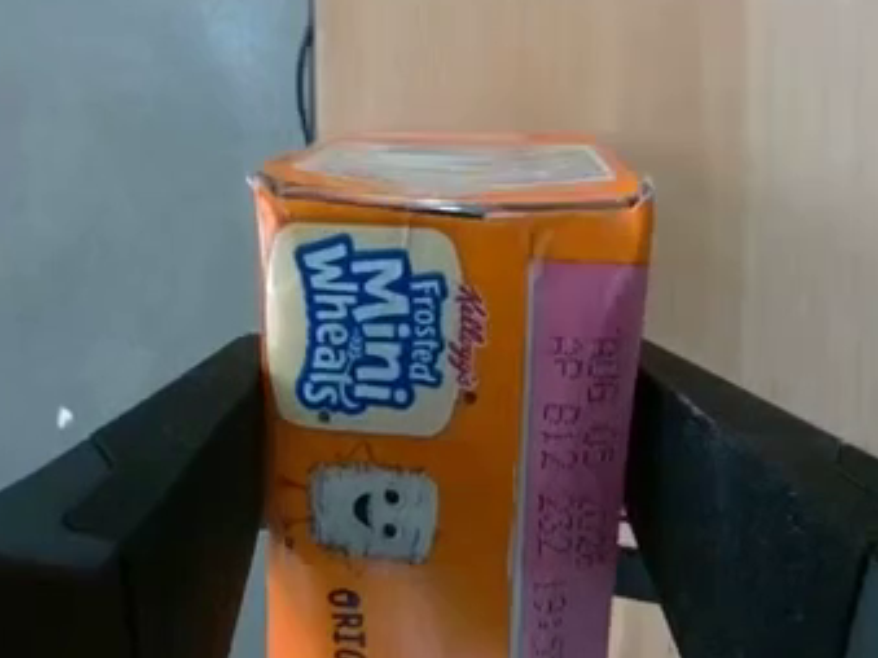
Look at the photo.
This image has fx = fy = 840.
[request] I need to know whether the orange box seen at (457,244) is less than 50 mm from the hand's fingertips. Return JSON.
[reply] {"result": true}
